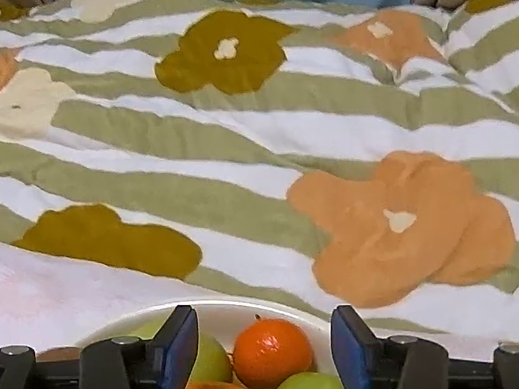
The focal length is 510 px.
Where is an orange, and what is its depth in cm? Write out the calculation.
Position in the image: (273, 350)
Endpoints: (234, 373), (303, 332)
Apparent size = √((303 − 234)² + (373 − 332)²) = 80 px
Actual size ≈ 3.7 cm
Depth = focal length × actual size ÷ apparent size = 510 × 3.7 ÷ 80 = 23.6 cm
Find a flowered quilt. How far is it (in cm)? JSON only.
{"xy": [423, 168], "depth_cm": 64.4}
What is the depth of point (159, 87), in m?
0.857
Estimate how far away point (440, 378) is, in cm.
8.0
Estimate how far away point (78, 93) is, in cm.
85.4
